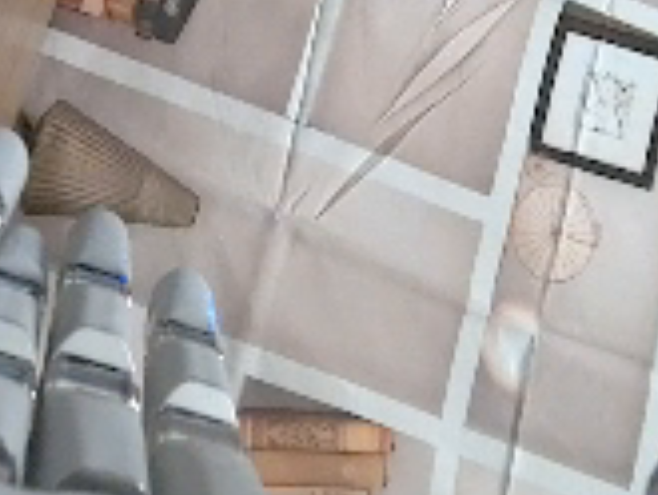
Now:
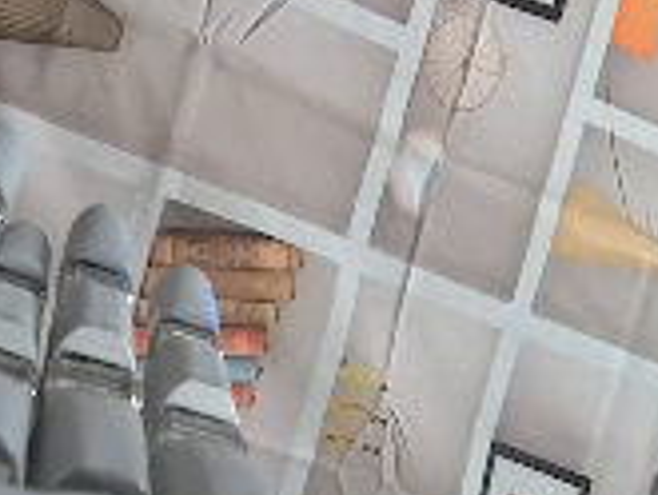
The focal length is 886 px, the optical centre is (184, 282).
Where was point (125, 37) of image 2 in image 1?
[201, 213]
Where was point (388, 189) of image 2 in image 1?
[483, 364]
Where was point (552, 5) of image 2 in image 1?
[641, 173]
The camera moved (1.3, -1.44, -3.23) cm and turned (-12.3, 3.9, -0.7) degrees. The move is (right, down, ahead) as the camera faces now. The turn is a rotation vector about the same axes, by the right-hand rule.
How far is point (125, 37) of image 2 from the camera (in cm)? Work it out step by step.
Match in image 1: (201, 213)
Lens distortion: small, but non-square pixels can throw off triangulation
Depth ≈ 61.3 cm
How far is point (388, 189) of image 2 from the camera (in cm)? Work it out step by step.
Match in image 1: (483, 364)
Lens distortion: small, but non-square pixels can throw off triangulation
Depth ≈ 65.0 cm
